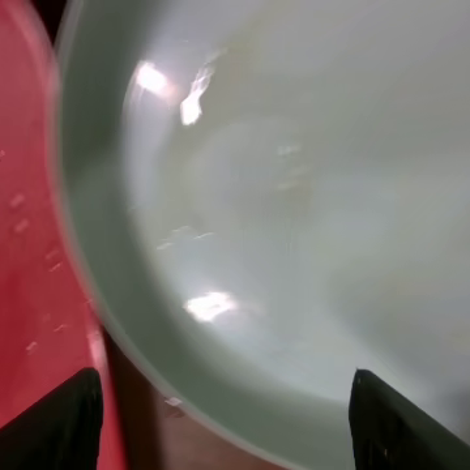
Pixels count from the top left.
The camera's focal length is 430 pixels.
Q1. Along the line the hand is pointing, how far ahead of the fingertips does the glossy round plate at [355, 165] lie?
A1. 5.4 cm

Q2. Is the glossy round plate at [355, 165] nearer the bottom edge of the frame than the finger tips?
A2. no

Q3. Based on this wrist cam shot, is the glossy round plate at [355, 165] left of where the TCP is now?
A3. no

